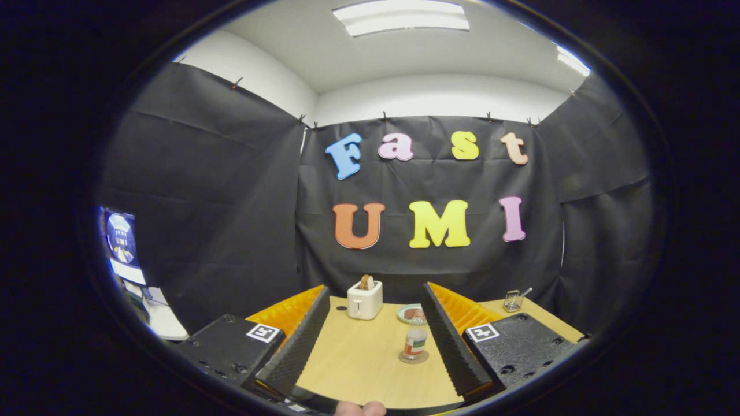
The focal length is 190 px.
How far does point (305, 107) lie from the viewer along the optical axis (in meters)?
1.992

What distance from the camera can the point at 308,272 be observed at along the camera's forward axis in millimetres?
1109

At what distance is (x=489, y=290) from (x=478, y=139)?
1.182 metres

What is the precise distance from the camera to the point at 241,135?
0.802m

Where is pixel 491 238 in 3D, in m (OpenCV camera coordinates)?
(0.680, 0.159, 0.956)

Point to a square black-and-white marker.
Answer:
(263, 333)

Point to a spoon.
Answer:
(527,292)

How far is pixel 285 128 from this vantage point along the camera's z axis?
1.151m

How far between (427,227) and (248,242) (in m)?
1.016

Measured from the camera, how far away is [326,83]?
2.001 metres

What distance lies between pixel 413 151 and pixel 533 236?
1.040 meters

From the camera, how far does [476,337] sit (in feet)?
0.208

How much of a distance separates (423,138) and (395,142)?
0.207 meters

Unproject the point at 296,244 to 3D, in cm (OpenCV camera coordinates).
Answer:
(-50.9, 21.9, 114.2)

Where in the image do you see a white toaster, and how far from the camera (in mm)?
[365, 299], 716 mm

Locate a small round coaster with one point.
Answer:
[414, 357]

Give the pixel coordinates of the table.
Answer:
(358, 364)

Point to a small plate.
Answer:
(411, 314)

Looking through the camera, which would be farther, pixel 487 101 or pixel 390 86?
pixel 390 86

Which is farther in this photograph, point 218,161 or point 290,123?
point 290,123

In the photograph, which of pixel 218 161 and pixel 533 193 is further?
pixel 533 193

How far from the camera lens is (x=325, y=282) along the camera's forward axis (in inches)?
42.68

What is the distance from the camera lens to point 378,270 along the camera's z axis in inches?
40.29
